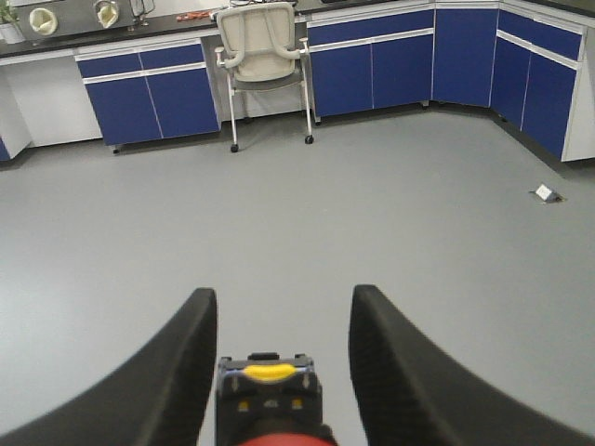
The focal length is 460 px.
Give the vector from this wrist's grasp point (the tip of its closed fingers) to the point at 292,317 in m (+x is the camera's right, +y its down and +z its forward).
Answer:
(0.021, 0.366, 1.480)

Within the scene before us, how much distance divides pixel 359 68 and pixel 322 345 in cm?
200.8

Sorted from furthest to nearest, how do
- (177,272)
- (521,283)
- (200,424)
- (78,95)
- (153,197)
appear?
(78,95)
(153,197)
(177,272)
(521,283)
(200,424)

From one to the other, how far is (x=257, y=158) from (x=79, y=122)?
143.2 cm

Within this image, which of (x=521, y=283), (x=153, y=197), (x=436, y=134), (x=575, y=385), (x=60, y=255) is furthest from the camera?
(x=436, y=134)

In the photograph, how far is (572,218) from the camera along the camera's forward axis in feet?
6.199

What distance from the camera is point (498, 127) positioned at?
2732 mm

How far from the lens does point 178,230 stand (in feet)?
7.207

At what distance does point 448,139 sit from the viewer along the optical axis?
2.693 m

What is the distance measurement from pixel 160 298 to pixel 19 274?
75.1cm

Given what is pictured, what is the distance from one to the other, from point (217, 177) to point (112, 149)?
107.2 cm

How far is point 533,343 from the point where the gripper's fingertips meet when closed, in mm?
1515

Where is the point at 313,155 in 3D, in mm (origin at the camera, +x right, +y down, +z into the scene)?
(164, -286, 2741)

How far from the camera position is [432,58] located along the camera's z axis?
2.943 meters

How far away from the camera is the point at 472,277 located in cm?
166.2

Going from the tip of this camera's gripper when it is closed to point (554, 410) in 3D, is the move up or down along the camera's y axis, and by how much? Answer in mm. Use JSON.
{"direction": "down", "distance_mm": 504}

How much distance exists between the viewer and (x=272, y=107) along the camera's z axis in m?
3.401

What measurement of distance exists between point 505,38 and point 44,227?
8.710 feet

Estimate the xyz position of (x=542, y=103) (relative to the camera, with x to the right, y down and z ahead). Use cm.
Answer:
(124.4, -48.7, 225.6)

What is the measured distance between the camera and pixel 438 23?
111.04 inches

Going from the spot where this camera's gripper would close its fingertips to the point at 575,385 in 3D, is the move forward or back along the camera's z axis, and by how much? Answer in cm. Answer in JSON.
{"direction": "forward", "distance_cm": 113.0}

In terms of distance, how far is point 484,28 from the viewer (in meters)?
2.642

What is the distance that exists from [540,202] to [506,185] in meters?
0.189

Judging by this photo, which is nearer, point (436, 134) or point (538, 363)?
point (538, 363)

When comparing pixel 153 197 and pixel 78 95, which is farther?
pixel 78 95

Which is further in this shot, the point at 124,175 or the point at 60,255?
the point at 124,175

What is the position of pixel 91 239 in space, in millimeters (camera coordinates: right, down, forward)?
(-940, 173, 2241)
